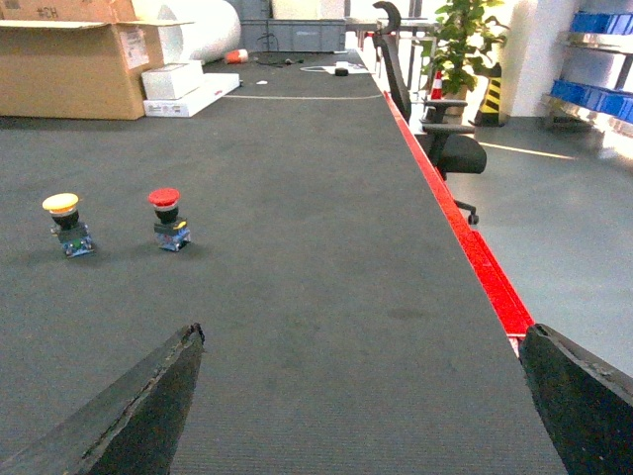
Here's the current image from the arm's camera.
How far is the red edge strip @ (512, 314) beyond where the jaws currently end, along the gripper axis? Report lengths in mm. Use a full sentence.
Looking down the gripper's axis, the fingertips are behind the red edge strip @ (512, 314) by 272 millimeters.
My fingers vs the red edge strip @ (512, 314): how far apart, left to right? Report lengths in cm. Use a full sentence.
The sideways correction needed to align the end effector with the red edge strip @ (512, 314) is 19.8 centimeters right.
